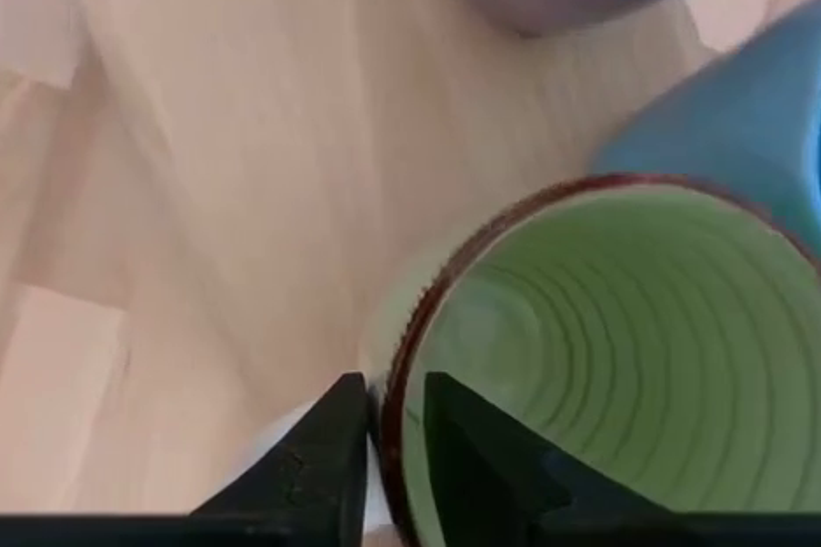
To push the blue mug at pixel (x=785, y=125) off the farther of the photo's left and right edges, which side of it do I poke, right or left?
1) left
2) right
2
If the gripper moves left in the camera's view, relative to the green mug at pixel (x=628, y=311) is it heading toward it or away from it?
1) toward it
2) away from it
2
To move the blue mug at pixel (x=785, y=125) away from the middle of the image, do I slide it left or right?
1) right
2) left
1
